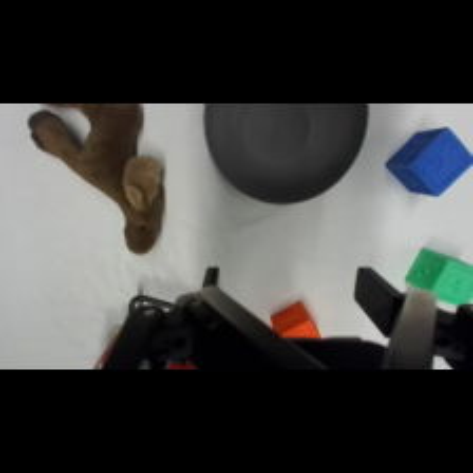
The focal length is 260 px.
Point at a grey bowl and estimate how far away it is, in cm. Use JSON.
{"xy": [286, 148], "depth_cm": 33.2}
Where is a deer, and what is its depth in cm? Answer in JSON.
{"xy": [115, 161], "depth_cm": 29.4}
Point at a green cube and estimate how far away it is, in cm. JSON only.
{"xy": [444, 277], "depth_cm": 33.3}
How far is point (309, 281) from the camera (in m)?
0.387
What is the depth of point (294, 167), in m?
0.334
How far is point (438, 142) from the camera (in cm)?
29.1
